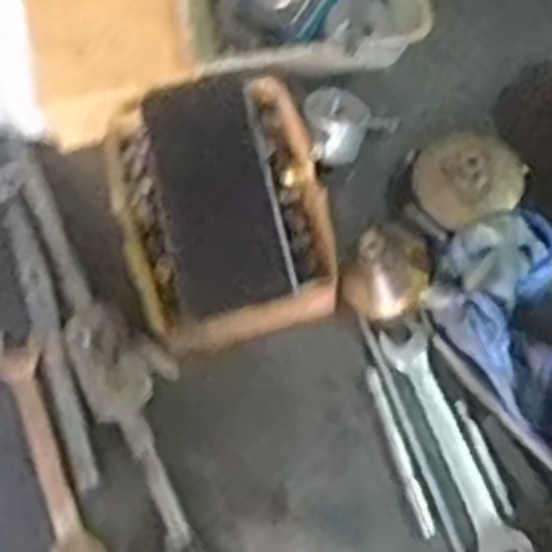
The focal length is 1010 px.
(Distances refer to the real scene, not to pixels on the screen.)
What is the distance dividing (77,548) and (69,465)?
52 millimetres

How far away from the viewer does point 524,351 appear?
26.65 inches

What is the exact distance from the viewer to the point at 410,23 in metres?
0.71

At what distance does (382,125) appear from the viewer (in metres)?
0.74

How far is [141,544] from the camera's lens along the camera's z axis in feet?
2.18

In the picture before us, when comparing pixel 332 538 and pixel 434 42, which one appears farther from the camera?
pixel 434 42

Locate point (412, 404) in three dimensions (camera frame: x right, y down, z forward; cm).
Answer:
(9.1, 8.6, 68.1)

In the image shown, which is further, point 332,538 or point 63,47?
point 63,47

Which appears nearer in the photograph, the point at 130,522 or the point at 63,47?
the point at 130,522

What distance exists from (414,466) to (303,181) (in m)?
0.21

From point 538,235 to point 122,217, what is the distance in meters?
0.29

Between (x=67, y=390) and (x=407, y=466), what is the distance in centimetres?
23.2

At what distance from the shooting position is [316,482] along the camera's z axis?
67.6cm

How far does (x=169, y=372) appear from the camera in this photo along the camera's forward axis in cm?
69.9

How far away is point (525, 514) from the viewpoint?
2.158 ft

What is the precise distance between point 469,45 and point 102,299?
13.98 inches

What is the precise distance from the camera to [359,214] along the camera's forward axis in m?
0.78

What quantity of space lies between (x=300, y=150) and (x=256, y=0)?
0.13 metres

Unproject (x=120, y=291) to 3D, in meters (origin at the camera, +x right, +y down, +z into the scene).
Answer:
(-0.106, 0.010, 0.707)

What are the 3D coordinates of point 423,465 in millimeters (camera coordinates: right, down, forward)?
(97, 123, 668)

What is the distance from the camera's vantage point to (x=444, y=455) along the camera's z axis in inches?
26.43
